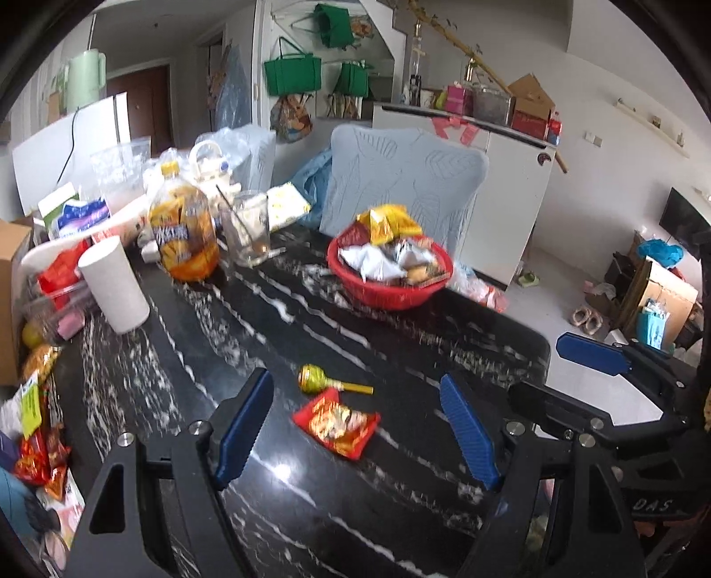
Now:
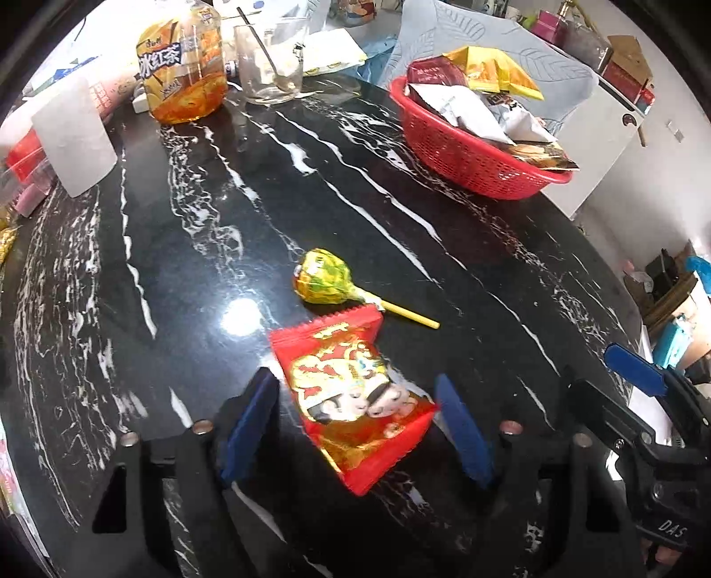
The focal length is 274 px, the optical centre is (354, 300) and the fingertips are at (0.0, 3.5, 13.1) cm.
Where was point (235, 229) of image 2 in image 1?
[259, 360]
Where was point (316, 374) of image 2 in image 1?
[321, 423]
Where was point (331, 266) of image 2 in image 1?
[314, 371]
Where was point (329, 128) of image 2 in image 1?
[296, 284]
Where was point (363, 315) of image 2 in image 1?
[333, 393]
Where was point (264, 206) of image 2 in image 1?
[271, 345]
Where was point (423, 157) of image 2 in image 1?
[355, 295]
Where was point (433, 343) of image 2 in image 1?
[372, 399]
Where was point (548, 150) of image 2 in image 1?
[427, 269]
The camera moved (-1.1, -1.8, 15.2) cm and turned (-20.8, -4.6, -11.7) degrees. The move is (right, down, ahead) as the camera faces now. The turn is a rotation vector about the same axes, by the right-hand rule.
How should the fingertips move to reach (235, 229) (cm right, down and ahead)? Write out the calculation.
Match in image 1: (259, 360)
Lens distortion: small
Without the rotation = (259, 360) rotated by (20.8, 4.6, 11.7) degrees = (283, 242)
Shift in x = 283 - 235 = 48 px
Pixels from centre = 283 - 354 = -71 px
Depth = (focal length * move right - pixels from centre * move ahead) / shift = (274 * (-1.1) - (-71) * 15.2) / 48 = (-301.4 - (-1079.2)) / 48 = 777.8 / 48 = 16.2 cm
Right of the camera ≈ -7.8 cm
Down from the camera ≈ -4.6 cm
Offset = (right, down, depth) - fingertips = (-7.8, -4.6, 16.2) - (0.0, 3.5, 13.1) = (-7.8, -8.1, 3.1) cm
Between the fingers? no
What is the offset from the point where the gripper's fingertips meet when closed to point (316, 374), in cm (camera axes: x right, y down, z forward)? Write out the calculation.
Match in image 1: (321, 423)
Lens distortion: too large to triangulate
Depth by eye ≈ 10.7 cm
Right of the camera = (x - centre x) * depth / focal length = (316 - 354) * 10.7 / 274 = -1.5 cm
Down from the camera = (y - centre y) * depth / focal length = (374 - 300) * 10.7 / 274 = 2.9 cm
Offset = (right, down, depth) - fingertips = (-1.5, 2.9, 10.7) - (0.0, 3.5, 13.1) = (-1.5, -0.6, -2.4) cm
Between the fingers? maybe
